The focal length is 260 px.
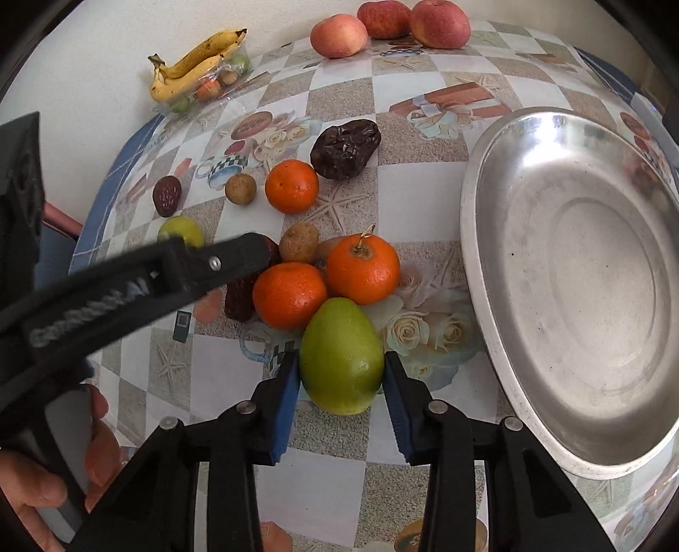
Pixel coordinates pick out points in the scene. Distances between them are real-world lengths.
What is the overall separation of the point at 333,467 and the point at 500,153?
20.3cm

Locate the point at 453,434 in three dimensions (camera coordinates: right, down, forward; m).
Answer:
(0.034, 0.042, 0.064)

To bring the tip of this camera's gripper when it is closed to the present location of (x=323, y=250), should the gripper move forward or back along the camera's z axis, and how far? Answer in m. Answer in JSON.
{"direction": "forward", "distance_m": 0.025}

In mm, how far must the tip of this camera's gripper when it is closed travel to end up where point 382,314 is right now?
35

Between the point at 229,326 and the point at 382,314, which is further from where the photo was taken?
the point at 229,326

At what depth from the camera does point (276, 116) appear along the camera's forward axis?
0.219 meters

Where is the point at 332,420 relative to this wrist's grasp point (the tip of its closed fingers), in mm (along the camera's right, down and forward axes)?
(-4, 33, 1)

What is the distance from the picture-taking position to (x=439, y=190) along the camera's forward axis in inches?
5.83

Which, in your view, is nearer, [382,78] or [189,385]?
[189,385]

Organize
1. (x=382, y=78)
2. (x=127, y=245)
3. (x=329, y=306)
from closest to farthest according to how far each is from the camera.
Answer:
1. (x=329, y=306)
2. (x=382, y=78)
3. (x=127, y=245)

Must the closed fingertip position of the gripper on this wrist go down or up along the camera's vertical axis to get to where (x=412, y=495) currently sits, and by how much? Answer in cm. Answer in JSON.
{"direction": "down", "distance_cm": 7.2}

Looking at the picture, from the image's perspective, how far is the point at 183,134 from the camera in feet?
0.938

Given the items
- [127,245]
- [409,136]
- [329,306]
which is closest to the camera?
[329,306]

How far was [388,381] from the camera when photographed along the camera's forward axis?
0.344 feet

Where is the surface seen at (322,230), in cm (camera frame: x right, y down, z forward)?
(-1.0, -3.9, 16.4)

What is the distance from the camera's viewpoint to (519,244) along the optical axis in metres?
0.123

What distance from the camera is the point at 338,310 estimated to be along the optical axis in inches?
4.52

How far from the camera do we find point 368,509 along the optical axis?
107mm

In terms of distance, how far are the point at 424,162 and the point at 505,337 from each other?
12.4cm

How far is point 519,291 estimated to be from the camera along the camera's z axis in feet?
0.384

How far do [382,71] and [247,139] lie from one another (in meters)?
0.157

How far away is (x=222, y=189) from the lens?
21.3cm

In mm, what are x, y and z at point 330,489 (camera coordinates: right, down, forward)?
(-5, 113, 117)

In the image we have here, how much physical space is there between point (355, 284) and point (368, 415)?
0.228ft

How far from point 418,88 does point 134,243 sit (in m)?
0.357

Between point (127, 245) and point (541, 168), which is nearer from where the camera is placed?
point (541, 168)

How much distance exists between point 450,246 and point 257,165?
0.176m
